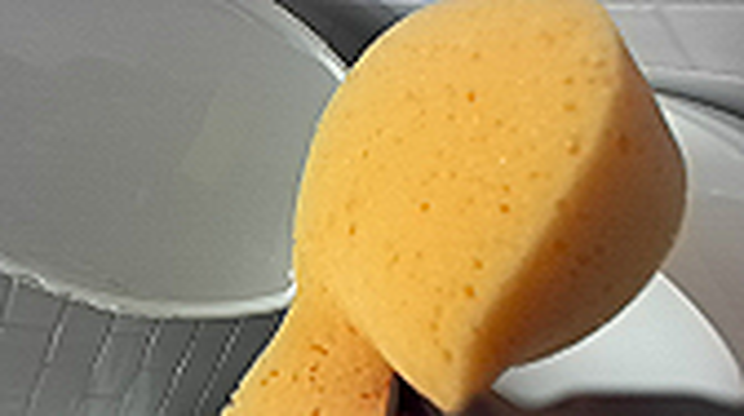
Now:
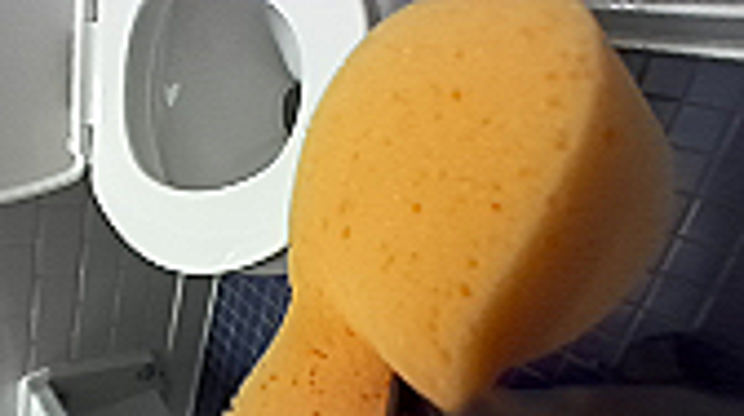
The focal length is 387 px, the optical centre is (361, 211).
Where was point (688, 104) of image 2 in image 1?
out of view
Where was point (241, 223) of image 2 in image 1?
out of view
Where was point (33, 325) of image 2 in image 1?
[177, 379]
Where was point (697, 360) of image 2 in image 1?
out of view
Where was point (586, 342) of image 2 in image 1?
out of view
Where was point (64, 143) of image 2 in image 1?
[287, 268]
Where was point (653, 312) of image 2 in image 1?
out of view
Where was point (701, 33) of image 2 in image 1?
out of view
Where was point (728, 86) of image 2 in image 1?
out of view
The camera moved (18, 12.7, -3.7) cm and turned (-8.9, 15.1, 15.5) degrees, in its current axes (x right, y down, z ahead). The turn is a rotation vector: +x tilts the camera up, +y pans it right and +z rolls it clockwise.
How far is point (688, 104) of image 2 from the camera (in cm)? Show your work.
Same point in image 1: out of view, so can't triangulate
Estimated depth ~ 44.7 cm
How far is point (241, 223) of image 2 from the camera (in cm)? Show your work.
Same point in image 1: out of view, so can't triangulate
Estimated depth ~ 27.6 cm
